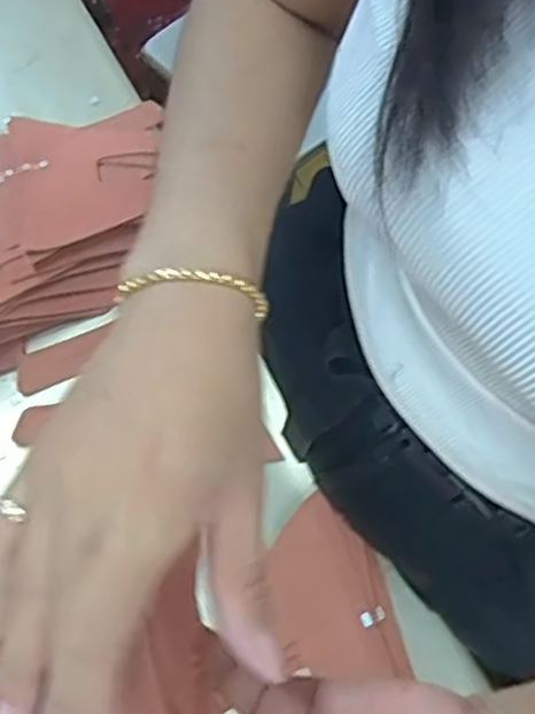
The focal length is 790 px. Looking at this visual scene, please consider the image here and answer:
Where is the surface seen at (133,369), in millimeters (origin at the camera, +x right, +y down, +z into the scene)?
(-44, 4, 262)

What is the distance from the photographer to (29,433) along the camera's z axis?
586mm

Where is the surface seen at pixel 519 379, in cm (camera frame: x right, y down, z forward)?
(8.3, 0.6, 27.8)

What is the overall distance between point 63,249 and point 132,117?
0.17 metres

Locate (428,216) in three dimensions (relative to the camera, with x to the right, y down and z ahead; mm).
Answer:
(52, -46, 261)

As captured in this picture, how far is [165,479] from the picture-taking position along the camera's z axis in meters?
0.25

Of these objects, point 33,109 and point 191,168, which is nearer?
point 191,168

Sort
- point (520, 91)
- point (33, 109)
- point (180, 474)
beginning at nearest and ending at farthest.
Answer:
1. point (520, 91)
2. point (180, 474)
3. point (33, 109)

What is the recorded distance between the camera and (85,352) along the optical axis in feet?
2.01

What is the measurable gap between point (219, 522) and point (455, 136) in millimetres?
143

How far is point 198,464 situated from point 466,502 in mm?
198

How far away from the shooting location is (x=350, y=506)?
0.48m

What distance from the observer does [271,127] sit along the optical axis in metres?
0.34

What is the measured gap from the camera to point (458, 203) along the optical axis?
0.822ft

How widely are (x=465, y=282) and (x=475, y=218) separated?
0.083 feet

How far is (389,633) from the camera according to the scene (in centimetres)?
55.9

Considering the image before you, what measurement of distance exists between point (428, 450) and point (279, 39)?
0.21 m

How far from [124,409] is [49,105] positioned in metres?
0.52

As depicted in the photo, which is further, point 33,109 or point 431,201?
point 33,109

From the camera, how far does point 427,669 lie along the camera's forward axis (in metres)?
0.53

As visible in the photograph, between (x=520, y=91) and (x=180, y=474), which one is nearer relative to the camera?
(x=520, y=91)

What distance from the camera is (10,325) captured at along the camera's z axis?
1.924ft

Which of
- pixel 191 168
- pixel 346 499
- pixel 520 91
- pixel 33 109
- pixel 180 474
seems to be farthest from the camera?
pixel 33 109
